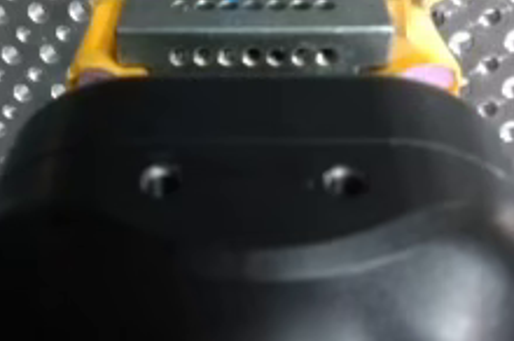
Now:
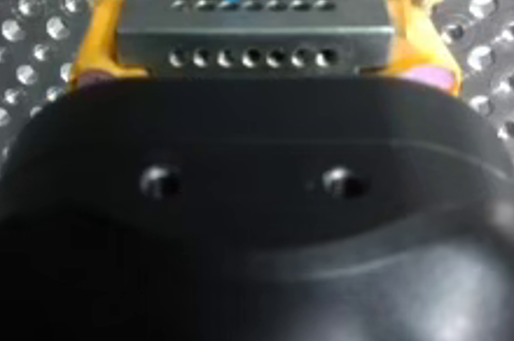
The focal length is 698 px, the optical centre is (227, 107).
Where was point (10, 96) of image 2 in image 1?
hidden
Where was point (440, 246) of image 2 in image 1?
on the gripper
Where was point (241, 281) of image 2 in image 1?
on the gripper
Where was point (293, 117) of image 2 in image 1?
on the gripper
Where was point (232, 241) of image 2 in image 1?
on the gripper
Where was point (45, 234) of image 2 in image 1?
on the gripper
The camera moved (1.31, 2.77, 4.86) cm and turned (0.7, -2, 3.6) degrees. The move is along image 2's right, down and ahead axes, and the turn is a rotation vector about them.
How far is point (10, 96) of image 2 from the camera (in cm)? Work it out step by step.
Same point in image 1: hidden, so can't triangulate
Depth ≈ 30.8 cm
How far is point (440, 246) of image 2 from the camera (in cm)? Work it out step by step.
Same point in image 1: it moves with the camera, so can't triangulate
Depth ≈ 7.2 cm
